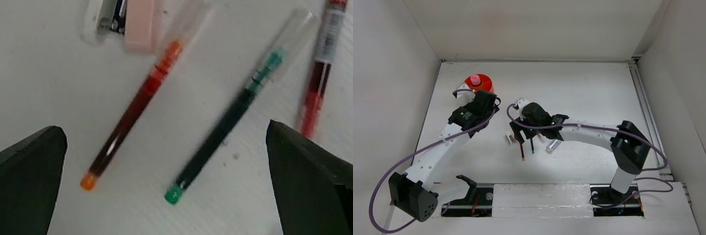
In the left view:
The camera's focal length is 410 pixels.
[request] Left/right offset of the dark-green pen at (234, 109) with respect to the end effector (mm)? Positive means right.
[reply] 38
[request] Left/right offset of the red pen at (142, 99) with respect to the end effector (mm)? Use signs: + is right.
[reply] -17
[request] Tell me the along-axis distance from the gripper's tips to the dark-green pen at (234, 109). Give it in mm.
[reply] 60
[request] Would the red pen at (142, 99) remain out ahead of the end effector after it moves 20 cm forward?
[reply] no
